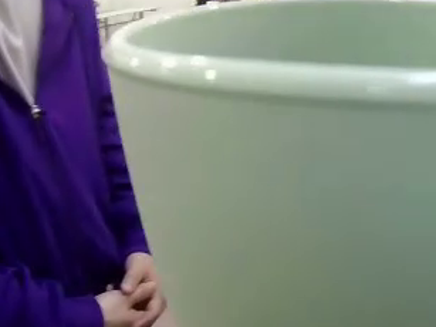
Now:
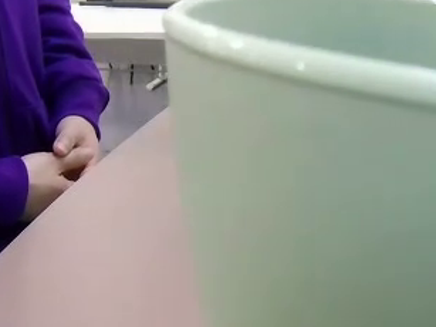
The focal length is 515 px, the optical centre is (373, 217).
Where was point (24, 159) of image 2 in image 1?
[98, 299]
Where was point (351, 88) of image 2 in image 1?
moved
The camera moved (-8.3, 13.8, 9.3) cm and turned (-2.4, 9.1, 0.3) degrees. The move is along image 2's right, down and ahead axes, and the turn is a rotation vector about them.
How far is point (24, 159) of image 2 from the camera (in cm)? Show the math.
In image 1: (98, 299)
Lens distortion: too large to triangulate
Estimated depth ≈ 41.3 cm
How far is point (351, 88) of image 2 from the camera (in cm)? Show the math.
In image 1: it moved, so can't triangulate
Estimated depth ≈ 5.0 cm
